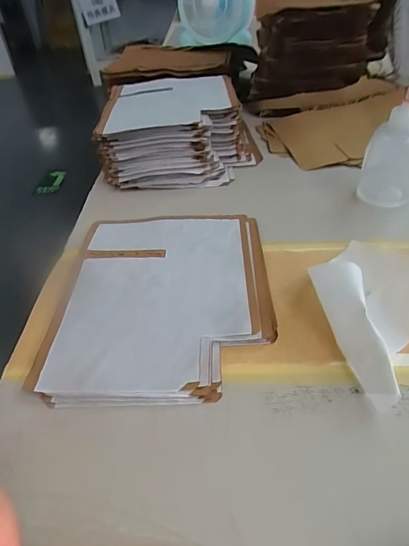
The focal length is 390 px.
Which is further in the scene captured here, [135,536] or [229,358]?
[229,358]

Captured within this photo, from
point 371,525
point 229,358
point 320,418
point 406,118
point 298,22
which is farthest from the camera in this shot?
point 298,22

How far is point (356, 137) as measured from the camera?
72.9 centimetres

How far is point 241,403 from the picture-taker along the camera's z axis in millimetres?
307

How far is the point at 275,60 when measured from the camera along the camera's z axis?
0.698m

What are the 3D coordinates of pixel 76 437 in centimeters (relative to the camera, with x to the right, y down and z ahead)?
(-9.6, 12.4, 29.2)

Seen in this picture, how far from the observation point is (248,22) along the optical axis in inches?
43.46

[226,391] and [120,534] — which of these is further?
[226,391]

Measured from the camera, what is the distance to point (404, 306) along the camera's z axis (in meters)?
0.360

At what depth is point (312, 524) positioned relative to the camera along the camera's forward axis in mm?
246

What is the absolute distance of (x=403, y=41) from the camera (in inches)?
28.49

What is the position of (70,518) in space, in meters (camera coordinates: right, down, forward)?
(-0.086, 0.158, 0.251)

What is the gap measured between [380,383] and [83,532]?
22.7cm

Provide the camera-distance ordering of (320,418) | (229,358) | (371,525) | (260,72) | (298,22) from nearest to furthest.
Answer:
(371,525)
(320,418)
(229,358)
(298,22)
(260,72)

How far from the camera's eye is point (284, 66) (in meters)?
0.699

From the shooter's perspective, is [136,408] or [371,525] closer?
[371,525]

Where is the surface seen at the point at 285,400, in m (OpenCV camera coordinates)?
(0.063, 0.099, 0.306)

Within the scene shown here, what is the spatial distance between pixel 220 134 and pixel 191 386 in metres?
0.401

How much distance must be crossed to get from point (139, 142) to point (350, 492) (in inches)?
18.25

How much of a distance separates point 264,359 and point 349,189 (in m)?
0.305

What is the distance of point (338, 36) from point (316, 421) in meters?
0.637

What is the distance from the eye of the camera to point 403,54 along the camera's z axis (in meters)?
0.754

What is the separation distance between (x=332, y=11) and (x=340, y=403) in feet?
1.985
